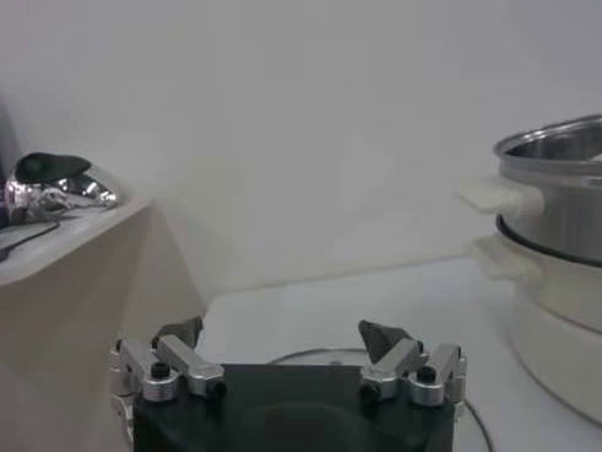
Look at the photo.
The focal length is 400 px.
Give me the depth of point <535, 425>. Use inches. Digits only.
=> 13.9
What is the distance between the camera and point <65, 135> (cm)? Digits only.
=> 66.2
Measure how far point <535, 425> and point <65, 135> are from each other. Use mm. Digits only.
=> 751
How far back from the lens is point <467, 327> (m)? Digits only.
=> 0.507
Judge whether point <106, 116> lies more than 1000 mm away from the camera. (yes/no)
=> no
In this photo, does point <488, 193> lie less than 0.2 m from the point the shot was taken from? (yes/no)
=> no
